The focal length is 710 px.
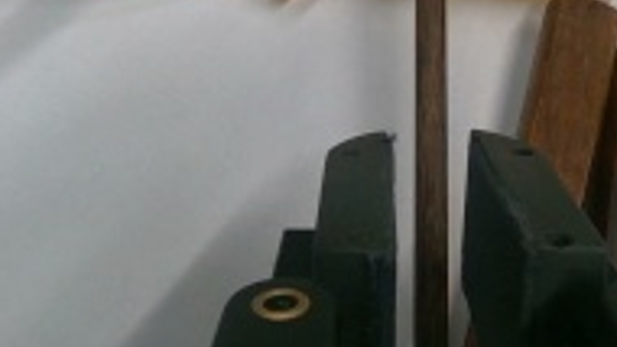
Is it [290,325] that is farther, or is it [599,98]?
[599,98]

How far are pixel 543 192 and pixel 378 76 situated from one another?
7.1cm

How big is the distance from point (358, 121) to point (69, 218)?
0.188ft

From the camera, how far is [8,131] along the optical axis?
136mm

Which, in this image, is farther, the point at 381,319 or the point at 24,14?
the point at 24,14

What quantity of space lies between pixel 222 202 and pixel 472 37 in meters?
0.067

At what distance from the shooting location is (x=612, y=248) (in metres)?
0.122

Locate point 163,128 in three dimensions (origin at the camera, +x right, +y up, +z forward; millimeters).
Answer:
(-28, 9, 139)

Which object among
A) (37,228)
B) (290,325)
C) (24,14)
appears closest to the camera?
(290,325)

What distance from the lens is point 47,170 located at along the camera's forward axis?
0.133 meters

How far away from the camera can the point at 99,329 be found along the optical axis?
121 mm

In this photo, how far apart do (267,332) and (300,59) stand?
0.295ft

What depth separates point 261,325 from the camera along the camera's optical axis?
68mm

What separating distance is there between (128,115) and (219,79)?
19 mm

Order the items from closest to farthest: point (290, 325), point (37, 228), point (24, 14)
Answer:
point (290, 325) → point (37, 228) → point (24, 14)

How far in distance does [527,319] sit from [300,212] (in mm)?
65

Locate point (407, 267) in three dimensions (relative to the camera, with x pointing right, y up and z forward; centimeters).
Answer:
(1.6, -1.5, 11.0)

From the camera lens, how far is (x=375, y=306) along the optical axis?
0.245 feet

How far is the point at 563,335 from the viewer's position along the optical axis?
74mm

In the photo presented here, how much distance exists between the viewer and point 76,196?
13.1 cm

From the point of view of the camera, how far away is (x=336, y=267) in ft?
0.250

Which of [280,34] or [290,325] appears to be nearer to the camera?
[290,325]

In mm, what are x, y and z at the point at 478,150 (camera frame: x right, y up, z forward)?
(23, 3, 95)
